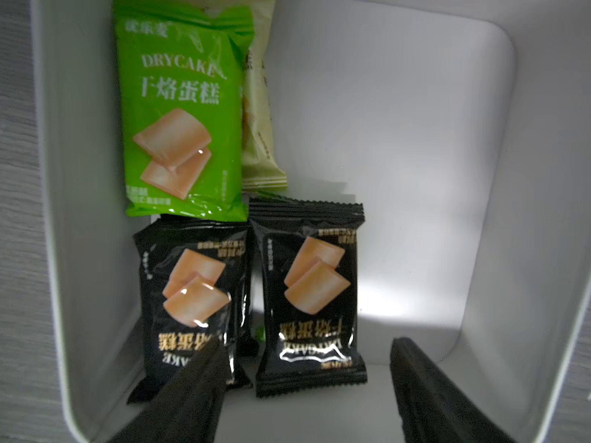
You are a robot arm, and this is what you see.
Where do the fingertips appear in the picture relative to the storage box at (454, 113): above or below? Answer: Below
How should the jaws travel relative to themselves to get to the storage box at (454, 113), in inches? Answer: Right: 3.2 inches, up: 2.9 inches, forward: 3.0 inches
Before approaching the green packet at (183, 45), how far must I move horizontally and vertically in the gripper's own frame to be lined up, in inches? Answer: Left: 1.7 inches, up: 3.9 inches
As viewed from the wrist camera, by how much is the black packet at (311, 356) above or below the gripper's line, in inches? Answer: Down: 0.8 inches
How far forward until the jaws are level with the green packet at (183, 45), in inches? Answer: 1.8 inches
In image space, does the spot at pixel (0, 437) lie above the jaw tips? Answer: No
